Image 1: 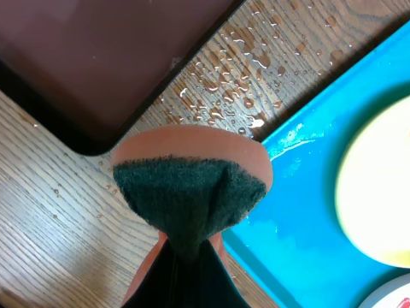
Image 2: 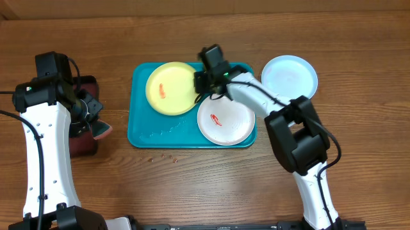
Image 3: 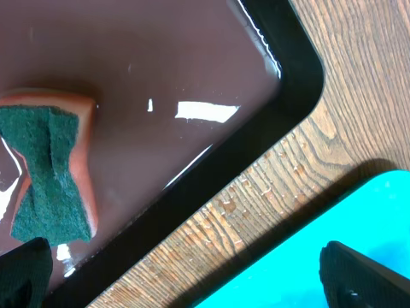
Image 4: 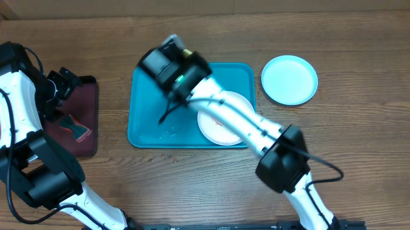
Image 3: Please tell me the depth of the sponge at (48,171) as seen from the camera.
154 mm
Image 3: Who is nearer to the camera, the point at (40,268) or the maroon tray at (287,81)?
the point at (40,268)
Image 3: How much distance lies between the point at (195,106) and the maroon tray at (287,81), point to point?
67 mm
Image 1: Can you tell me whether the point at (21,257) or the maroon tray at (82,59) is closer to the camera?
the maroon tray at (82,59)
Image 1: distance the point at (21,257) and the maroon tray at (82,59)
213 mm
